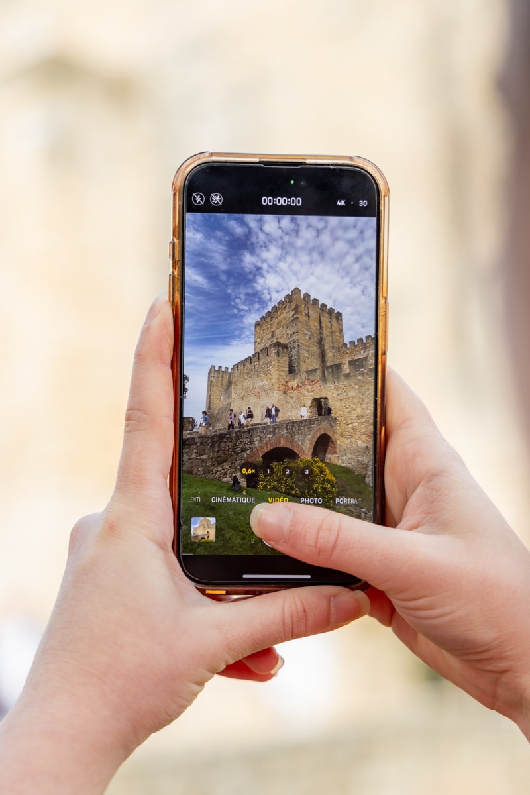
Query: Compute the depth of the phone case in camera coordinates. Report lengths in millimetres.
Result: I'd say 246 millimetres.
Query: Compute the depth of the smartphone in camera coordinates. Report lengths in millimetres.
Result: I'd say 248 millimetres.
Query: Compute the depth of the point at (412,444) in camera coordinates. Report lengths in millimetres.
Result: I'd say 245 millimetres.
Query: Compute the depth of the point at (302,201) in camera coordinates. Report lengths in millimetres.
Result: I'd say 248 millimetres.
